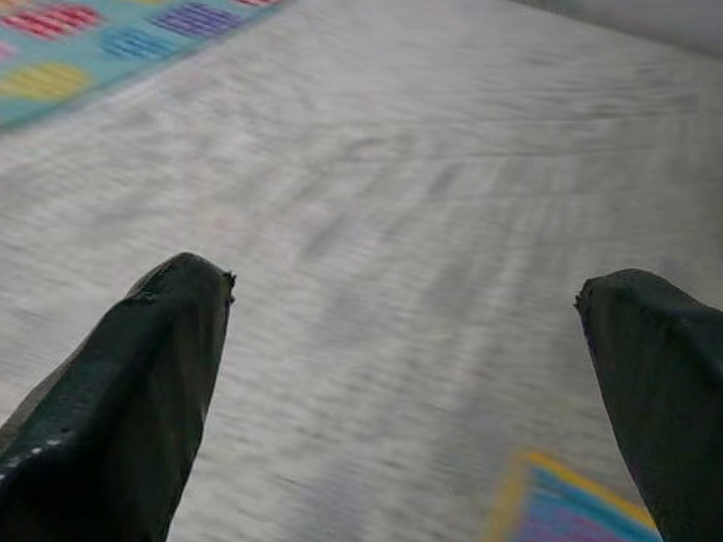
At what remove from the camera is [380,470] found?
0.429 metres

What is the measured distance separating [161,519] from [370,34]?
42.81 inches

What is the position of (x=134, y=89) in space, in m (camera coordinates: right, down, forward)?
(-0.346, -0.276, 0.807)

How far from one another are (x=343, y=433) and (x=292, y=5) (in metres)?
0.960

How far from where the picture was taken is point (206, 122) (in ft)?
2.499

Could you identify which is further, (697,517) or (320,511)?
(320,511)

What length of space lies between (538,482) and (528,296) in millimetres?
209

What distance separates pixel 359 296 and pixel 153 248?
22.8cm

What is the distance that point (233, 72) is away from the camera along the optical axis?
876 millimetres

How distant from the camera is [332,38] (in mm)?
1005

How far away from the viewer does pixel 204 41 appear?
94.6 centimetres

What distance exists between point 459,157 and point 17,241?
21.86 inches

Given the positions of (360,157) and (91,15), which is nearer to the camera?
(360,157)

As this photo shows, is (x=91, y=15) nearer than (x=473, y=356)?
No

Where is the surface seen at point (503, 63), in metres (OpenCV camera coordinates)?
(0.271, -0.396, 1.009)

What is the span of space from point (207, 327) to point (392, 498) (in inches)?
14.59

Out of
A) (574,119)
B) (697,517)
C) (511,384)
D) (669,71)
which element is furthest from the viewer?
(669,71)

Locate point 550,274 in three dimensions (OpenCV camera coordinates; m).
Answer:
(0.217, 0.004, 0.612)

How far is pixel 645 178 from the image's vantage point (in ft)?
2.570

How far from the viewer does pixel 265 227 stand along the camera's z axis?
0.613m

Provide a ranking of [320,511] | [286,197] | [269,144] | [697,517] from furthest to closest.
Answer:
[269,144] → [286,197] → [320,511] → [697,517]

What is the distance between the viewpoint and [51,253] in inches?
21.88

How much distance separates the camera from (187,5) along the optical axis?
1.038 m
